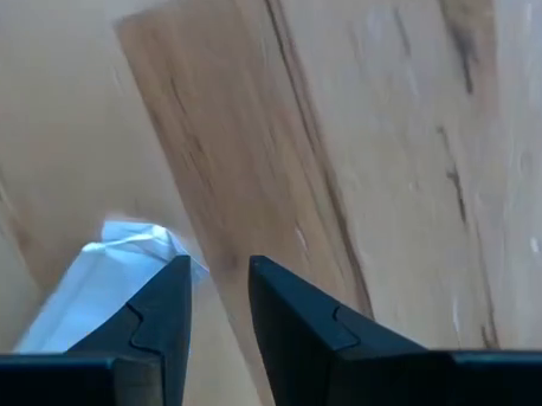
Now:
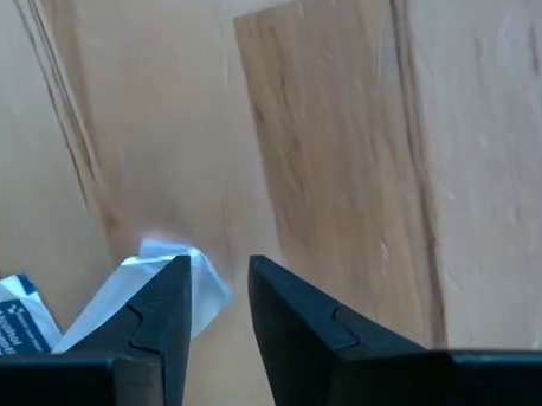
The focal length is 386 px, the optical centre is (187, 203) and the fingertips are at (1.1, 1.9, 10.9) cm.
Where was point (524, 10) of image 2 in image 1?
out of view
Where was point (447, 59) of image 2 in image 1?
[327, 47]
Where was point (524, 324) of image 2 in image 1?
[439, 301]
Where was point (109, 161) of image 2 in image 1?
[13, 179]
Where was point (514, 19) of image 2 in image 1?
[379, 3]
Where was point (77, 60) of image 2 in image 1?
out of view
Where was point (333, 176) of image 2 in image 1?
[238, 168]
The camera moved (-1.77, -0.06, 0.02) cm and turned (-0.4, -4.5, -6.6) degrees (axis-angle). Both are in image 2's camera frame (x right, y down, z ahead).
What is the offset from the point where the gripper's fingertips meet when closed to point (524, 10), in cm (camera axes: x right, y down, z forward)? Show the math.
Match in image 1: out of view, so can't triangulate
Depth by eye ≈ 9.2 cm
Right of the camera ≈ 8.2 cm
Down from the camera ≈ -4.7 cm
From the fingertips = (right, down, depth) - fingertips = (8.2, -4.7, 9.2) - (1.1, 1.9, 10.9) = (7.1, -6.6, -1.7) cm
Would closing now pinch that exact spot? no
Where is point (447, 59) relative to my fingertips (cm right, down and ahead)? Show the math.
Match in image 1: (327, 47)
Lens distortion: small
Corrected for the turn = (327, 47) rotated by (0.4, 4.5, 6.6) degrees = (381, 58)
Parallax in x = 381 - 447 = -66 px
Pixels from centre = 381 - 187 = 194 px
Depth = (focal length * move right - pixels from centre * move ahead) / parallax = (386 * (-1.77) - 194 * 0.02) / (-66) = (-683.22 - 3.88) / (-66) = -687.1 / (-66) = 10.4 cm
Right of the camera = (x - centre x) * depth / focal length = (447 - 187) * 10.4 / 386 = 7.0 cm
Down from the camera = (y - centre y) * depth / focal length = (59 - 203) * 10.4 / 386 = -3.9 cm
From the fingertips = (right, down, depth) - fingertips = (7.0, -3.9, 10.4) - (1.1, 1.9, 10.9) = (5.9, -5.8, -0.5) cm
Would closing now pinch that exact spot? no
